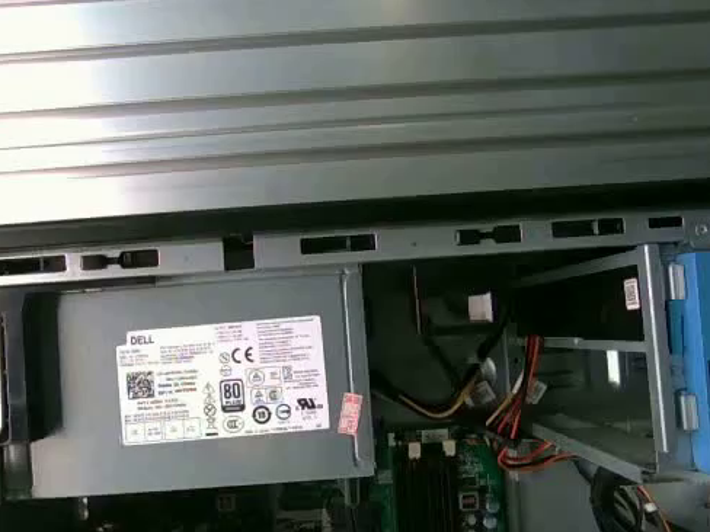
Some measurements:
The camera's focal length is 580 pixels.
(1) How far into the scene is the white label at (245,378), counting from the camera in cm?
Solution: 21.5
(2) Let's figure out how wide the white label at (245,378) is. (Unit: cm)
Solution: 4.2
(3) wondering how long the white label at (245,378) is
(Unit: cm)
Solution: 7.7
